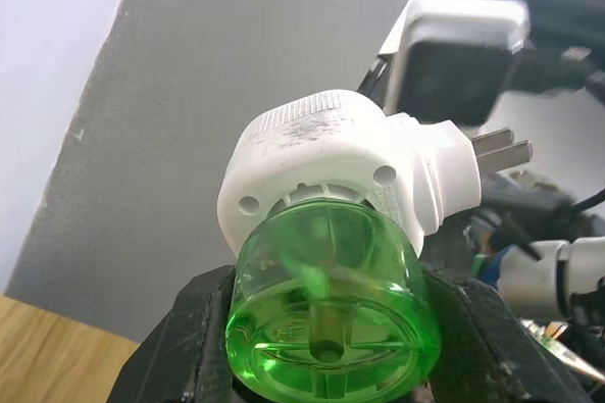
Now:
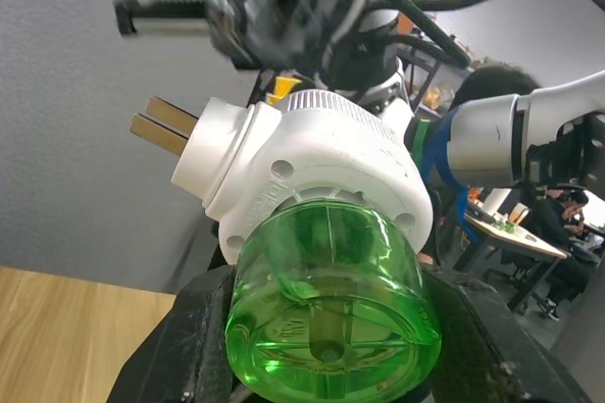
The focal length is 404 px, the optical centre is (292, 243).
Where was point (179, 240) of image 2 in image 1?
hidden
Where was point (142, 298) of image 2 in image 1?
hidden
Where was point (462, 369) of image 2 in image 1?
on the gripper
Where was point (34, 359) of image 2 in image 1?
out of view
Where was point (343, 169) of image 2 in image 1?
moved
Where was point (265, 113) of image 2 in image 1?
moved
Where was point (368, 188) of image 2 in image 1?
moved
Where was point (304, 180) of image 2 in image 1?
moved
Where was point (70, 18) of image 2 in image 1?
[163, 109]
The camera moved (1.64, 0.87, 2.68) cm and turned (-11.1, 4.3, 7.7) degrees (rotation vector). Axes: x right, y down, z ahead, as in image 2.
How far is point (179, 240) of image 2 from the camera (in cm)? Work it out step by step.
Match in image 1: hidden, so can't triangulate
Estimated depth ≈ 86.5 cm
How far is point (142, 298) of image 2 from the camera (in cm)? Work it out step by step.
Match in image 1: hidden, so can't triangulate
Estimated depth ≈ 48.5 cm
